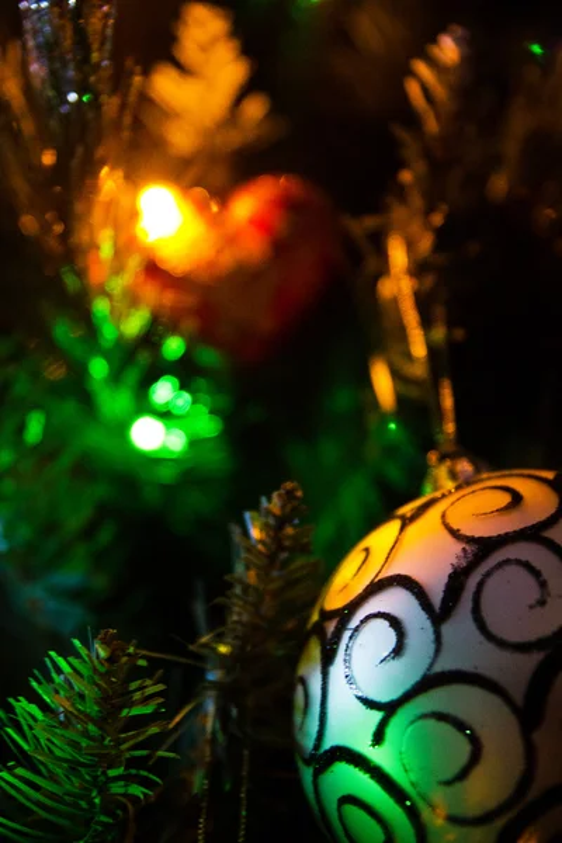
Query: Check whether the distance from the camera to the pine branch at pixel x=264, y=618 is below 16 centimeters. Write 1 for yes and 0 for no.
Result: 0
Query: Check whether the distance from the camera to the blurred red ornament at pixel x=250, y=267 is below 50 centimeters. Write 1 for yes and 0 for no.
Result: 1
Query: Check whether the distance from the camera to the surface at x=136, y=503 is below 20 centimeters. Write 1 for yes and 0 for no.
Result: 0
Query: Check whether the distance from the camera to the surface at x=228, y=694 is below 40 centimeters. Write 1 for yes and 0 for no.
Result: 1
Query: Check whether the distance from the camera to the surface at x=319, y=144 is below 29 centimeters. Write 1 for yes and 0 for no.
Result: 0
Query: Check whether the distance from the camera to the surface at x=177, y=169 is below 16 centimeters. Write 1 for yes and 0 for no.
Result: 0
